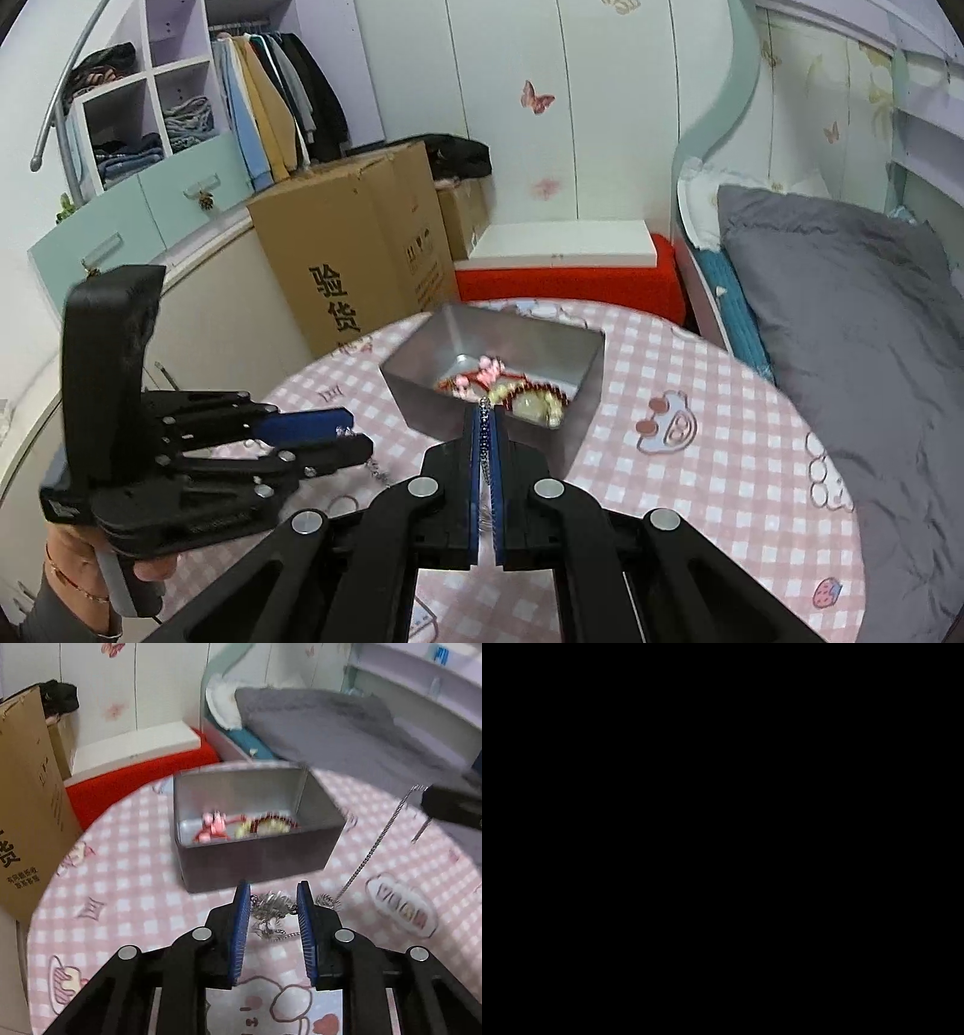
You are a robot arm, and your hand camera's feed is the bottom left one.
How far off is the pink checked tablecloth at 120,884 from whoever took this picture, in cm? ~21.8 centimetres
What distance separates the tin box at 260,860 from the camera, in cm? ~20.4 centimetres
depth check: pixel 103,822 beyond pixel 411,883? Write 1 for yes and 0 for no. 1
